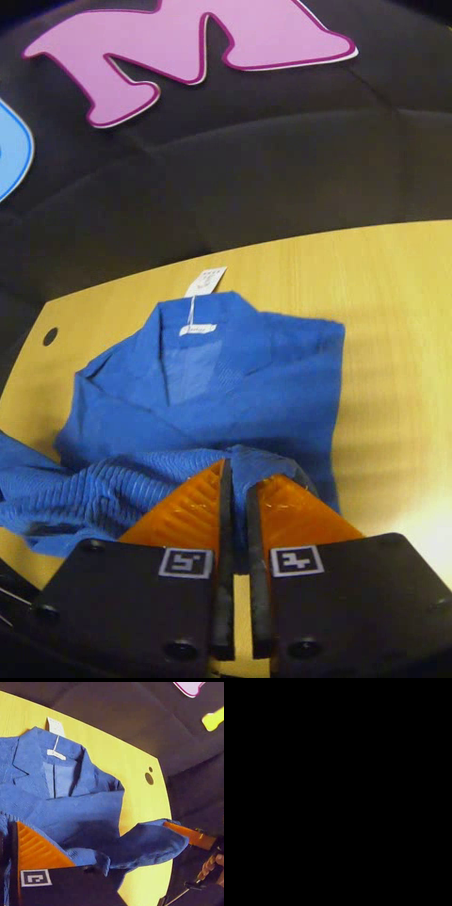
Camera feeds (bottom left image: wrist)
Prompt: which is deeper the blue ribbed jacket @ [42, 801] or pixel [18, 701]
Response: Pixel [18, 701], it's more distant.

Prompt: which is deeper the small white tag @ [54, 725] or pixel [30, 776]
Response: The small white tag @ [54, 725], it's more distant.

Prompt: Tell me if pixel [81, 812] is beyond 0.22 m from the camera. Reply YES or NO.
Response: YES

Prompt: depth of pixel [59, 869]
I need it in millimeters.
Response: Somewhere near 87 mm.

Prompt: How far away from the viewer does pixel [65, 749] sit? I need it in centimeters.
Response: 47.1 cm from the camera.

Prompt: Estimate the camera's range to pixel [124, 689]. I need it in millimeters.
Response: Depth: 465 mm.

